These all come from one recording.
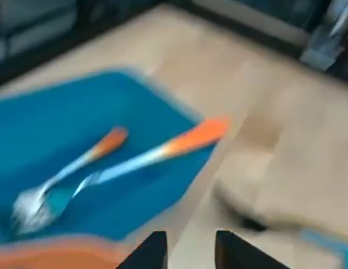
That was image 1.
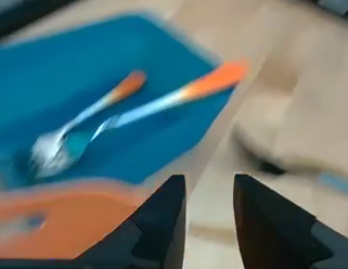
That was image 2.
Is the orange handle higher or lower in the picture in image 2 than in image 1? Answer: higher
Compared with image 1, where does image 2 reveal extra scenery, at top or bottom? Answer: bottom
